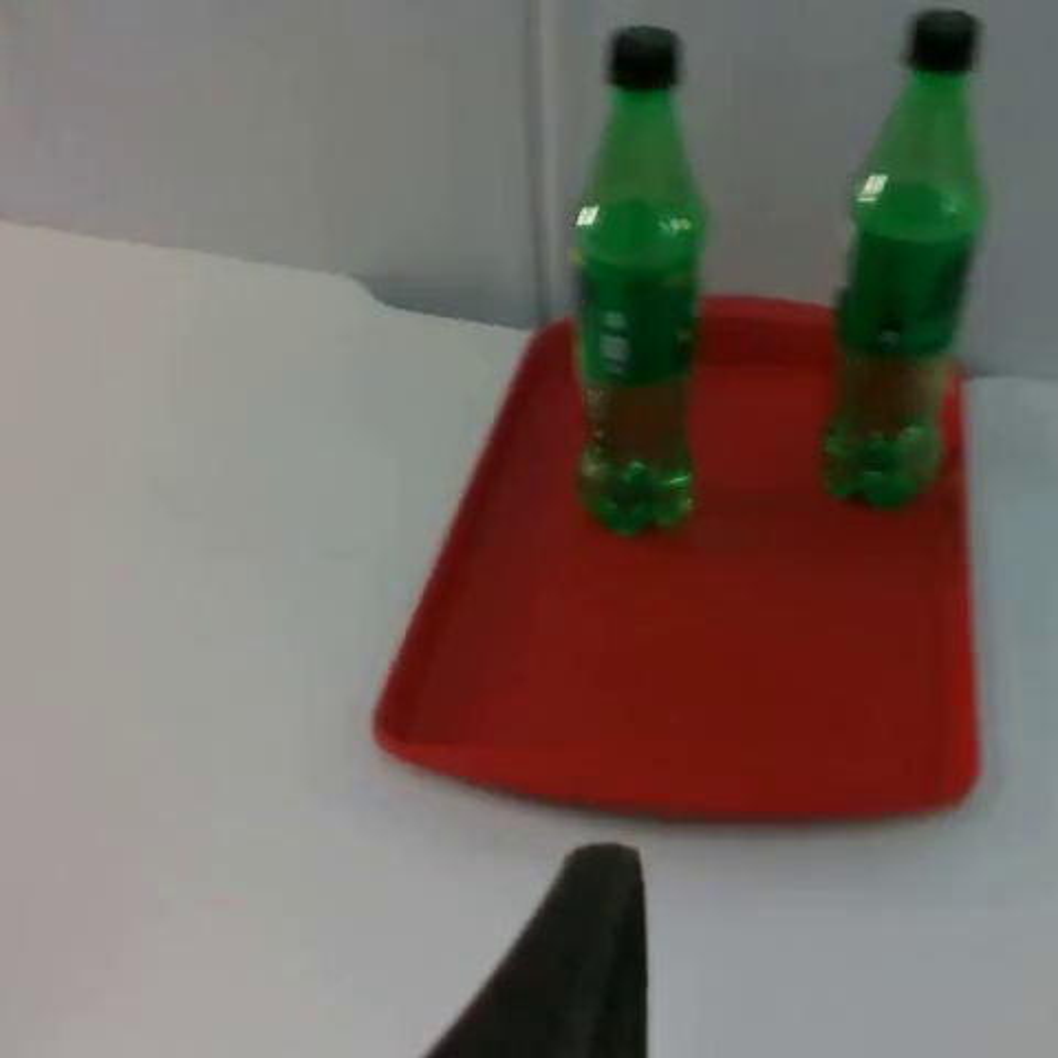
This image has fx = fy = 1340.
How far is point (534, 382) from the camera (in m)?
0.773
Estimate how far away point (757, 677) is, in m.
0.600
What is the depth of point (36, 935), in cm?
49.7
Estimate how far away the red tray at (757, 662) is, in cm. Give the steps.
True span ≈ 25.5 cm
Opposite edges: (439, 558), (966, 558)
Apparent span = 966 - 439 = 527 px
Distance = focal length * true span / apparent span = 1340 * 25.5 / 527 = 64.8 cm
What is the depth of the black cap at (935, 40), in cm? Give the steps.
True span ≈ 2.7 cm
Opposite edges: (911, 40), (977, 40)
Apparent span = 977 - 911 = 66 px
Distance = focal length * true span / apparent span = 1340 * 2.7 / 66 = 54.8 cm
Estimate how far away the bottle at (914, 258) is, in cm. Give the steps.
True span ≈ 5.2 cm
Opposite edges: (852, 250), (968, 265)
Apparent span = sqrt((968 - 852)^2 + (265 - 250)^2) = 117 px
Distance = focal length * true span / apparent span = 1340 * 5.2 / 117 = 59.6 cm
